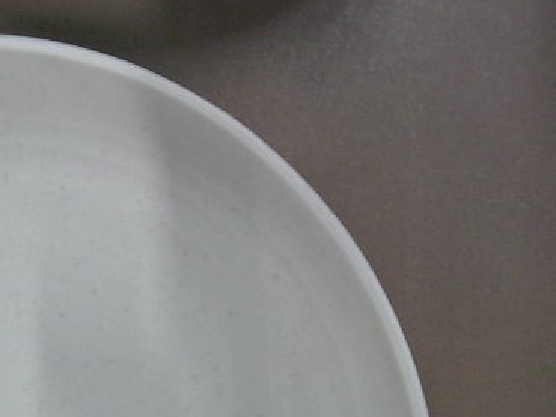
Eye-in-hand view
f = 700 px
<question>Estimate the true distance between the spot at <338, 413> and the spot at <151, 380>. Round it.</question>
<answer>5 cm.</answer>
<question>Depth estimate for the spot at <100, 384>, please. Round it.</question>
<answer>17 cm.</answer>
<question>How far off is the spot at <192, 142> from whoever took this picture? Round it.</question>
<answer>15 cm.</answer>
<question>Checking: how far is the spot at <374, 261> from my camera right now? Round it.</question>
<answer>17 cm.</answer>
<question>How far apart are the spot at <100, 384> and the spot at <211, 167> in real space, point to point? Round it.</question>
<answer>6 cm.</answer>
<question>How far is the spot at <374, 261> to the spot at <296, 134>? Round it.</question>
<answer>4 cm.</answer>
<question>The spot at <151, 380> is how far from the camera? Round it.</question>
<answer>17 cm.</answer>
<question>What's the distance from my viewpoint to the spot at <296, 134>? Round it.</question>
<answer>17 cm.</answer>
